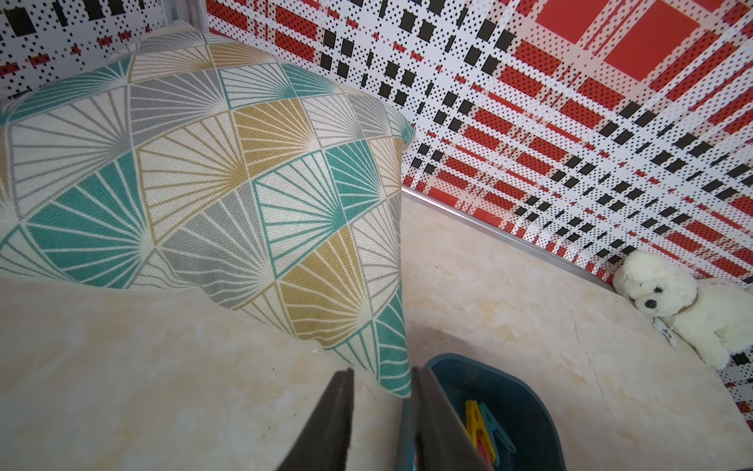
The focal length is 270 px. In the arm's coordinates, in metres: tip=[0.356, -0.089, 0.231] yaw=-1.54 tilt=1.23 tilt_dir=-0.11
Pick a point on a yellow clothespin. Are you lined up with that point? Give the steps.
Yellow clothespin: at (474, 420)
Spot straight below the gripper: (296, 447)
Offset right in the image ~ 0.200 m
Offset up in the image ~ 0.028 m
Image right, in the arm's axes = (cos(yaw), sin(yaw)) = (cos(-1.54), sin(-1.54)) = (0.031, -1.000)
Image up, in the arm's axes = (-sin(yaw), cos(yaw)) = (1.000, 0.031)
Move = offset right * image right + offset up * image up = 0.200 * (0.031, -1.000) + 0.028 * (1.000, 0.031) = (0.034, -0.199) m
New position = tip + move = (0.356, -0.089) + (0.034, -0.199) = (0.390, -0.288) m
Distance to move = sqrt(0.034**2 + (-0.199)**2) = 0.202 m
Lined up (within 0.02 m)? 0.202 >= 0.02, so no
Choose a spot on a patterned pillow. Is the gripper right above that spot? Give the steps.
Patterned pillow: at (197, 165)
Spot straight below the gripper: (296, 447)
Offset right in the image ~ -0.123 m
Offset up in the image ~ 0.141 m
Image right, in the arm's axes = (cos(yaw), sin(yaw)) = (cos(-1.54), sin(-1.54)) = (0.031, -1.000)
Image up, in the arm's axes = (-sin(yaw), cos(yaw)) = (1.000, 0.031)
Move = offset right * image right + offset up * image up = -0.123 * (0.031, -1.000) + 0.141 * (1.000, 0.031) = (0.137, 0.127) m
New position = tip + move = (0.356, -0.089) + (0.137, 0.127) = (0.493, 0.038) m
Distance to move = sqrt(0.137**2 + 0.127**2) = 0.187 m
Lined up (within 0.02 m)? 0.187 >= 0.02, so no
